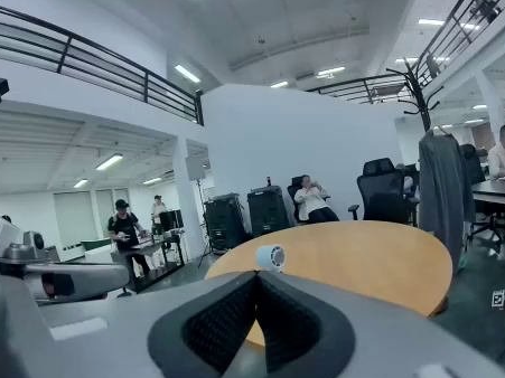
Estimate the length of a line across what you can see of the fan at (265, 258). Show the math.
Actual size ≈ 6.0 cm
Opposite edges: (255, 258), (284, 258)
Size in the image = 284 - 255 = 29 px
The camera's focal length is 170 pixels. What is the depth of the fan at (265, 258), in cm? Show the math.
Depth = focal length · actual size / size in the image = 170 · 6.0 / 29 = 35.2 cm
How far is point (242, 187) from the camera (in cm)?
289.6
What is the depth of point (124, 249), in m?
1.734
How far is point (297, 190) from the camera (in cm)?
250.7
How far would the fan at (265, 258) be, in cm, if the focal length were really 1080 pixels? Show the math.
Depth = focal length · actual size / size in the image = 1080 · 6.0 / 29 = 223.4 cm
